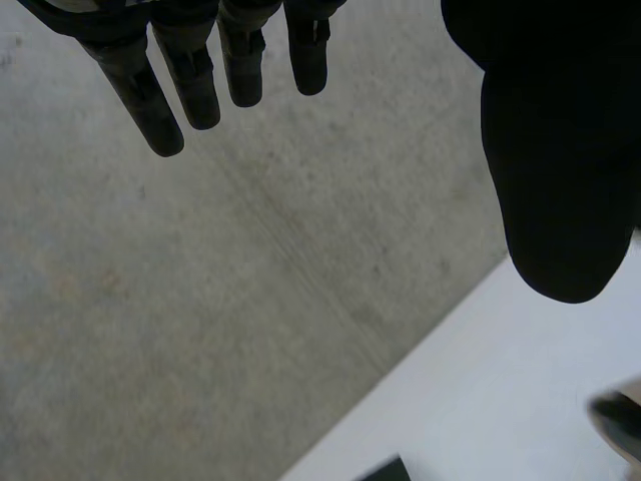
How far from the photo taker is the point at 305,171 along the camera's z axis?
27.44 inches

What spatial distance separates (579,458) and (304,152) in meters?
0.56

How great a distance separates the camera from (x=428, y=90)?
0.78 m

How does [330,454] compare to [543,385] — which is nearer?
[543,385]

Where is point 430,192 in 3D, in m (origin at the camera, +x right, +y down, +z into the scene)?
(0.208, -0.098, 0.752)

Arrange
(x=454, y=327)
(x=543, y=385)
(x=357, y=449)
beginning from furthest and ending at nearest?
(x=454, y=327) → (x=357, y=449) → (x=543, y=385)

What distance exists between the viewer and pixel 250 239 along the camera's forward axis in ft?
2.16

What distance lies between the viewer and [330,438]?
62.6 cm

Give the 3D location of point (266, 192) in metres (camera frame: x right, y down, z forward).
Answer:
(-0.094, -0.087, 0.675)

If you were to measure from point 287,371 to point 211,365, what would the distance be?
122 mm

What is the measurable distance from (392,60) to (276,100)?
0.827 feet

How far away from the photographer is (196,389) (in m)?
0.61

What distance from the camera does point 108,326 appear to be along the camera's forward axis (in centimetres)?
58.8

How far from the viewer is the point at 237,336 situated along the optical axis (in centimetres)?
63.3

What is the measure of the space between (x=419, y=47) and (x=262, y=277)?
55.6 centimetres

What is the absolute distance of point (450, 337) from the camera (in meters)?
0.64

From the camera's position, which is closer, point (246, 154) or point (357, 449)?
point (357, 449)

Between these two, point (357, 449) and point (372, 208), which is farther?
point (372, 208)

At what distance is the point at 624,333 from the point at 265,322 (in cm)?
47.2

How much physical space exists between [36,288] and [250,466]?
1.379 feet

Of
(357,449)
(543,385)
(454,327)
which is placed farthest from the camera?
(454,327)

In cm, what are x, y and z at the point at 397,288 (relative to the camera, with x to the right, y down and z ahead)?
(13.6, 8.0, 71.1)

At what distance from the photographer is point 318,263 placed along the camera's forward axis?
2.235 ft
